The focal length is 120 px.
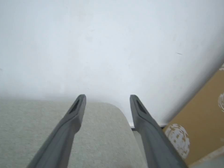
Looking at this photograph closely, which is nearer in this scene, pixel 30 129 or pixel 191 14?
pixel 30 129

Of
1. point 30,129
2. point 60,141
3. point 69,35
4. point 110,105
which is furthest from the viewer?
point 110,105

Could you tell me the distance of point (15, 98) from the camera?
1.497 feet

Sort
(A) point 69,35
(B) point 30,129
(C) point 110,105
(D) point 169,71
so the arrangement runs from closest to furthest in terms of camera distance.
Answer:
(B) point 30,129 → (A) point 69,35 → (C) point 110,105 → (D) point 169,71

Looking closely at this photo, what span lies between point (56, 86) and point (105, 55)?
0.241 meters

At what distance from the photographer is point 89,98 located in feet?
1.802

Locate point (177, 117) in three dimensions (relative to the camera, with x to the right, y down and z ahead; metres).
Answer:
(0.397, 0.205, 0.708)

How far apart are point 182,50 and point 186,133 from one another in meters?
0.454

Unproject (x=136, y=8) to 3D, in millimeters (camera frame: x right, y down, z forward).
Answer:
(74, -235, 354)

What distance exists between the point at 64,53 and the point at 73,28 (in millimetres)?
90

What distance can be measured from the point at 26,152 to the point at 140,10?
489mm

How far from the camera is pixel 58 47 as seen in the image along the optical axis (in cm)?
37.4

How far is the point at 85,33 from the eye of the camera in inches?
14.41

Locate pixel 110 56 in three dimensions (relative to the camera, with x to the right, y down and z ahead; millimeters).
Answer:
(-7, -104, 438)

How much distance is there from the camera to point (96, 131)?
337 millimetres

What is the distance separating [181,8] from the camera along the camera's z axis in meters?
0.382

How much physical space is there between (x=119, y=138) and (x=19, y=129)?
269 mm

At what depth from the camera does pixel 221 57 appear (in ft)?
1.882

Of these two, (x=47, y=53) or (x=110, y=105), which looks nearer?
(x=47, y=53)

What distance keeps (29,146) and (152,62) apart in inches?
19.57

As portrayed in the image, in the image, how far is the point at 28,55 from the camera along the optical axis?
14.49 inches

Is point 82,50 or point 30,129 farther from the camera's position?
point 82,50

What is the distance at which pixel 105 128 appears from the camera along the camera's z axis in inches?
14.18
